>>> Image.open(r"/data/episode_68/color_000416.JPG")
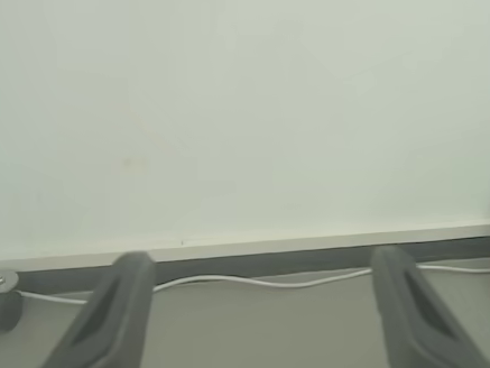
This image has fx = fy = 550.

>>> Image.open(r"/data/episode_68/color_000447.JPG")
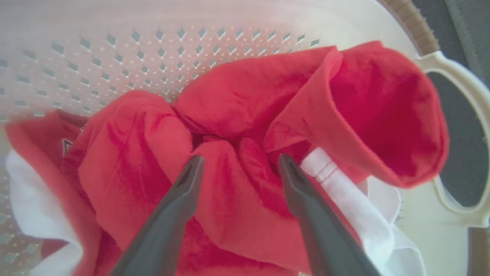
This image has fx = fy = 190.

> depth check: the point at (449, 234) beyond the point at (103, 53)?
Yes.
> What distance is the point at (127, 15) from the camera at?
10.2 centimetres.
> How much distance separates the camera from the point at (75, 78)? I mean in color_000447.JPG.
13.0 centimetres.
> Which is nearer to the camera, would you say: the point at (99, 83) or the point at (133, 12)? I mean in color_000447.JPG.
The point at (133, 12).
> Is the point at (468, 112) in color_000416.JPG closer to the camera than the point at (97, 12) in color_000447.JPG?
No.
